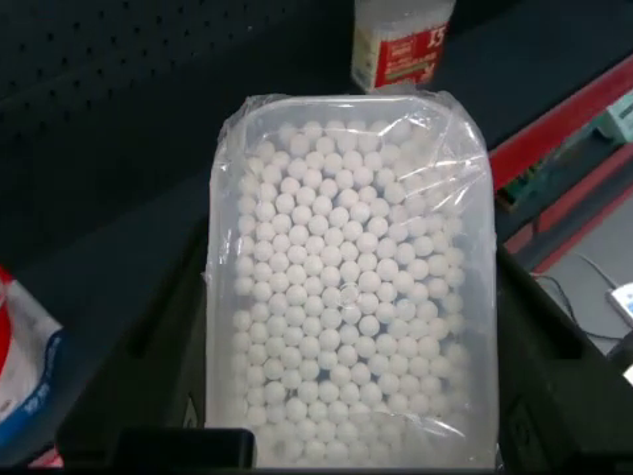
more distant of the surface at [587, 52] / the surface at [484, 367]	surface at [587, 52]
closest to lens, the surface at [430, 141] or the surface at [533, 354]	surface at [533, 354]
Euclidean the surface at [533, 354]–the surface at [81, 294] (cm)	34.3
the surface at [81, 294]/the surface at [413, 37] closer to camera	surface at [81, 294]
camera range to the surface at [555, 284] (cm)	129.9
